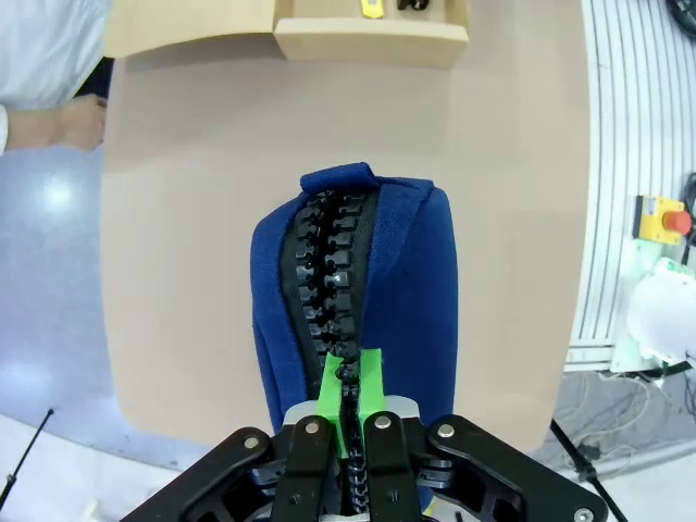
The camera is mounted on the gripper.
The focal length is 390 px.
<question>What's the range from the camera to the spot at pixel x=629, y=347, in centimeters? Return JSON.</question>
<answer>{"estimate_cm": 56.9}</answer>
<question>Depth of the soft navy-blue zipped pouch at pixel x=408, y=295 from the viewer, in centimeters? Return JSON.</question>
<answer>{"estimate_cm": 14.7}</answer>
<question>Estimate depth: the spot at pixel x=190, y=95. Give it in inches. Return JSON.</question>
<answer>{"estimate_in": 15.9}</answer>
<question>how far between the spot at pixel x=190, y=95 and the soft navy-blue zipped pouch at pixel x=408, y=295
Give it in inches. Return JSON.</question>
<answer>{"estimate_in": 15.4}</answer>
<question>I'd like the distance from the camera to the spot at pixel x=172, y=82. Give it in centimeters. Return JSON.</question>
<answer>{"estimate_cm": 40.1}</answer>
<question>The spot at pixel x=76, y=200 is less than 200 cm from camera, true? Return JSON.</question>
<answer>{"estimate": true}</answer>
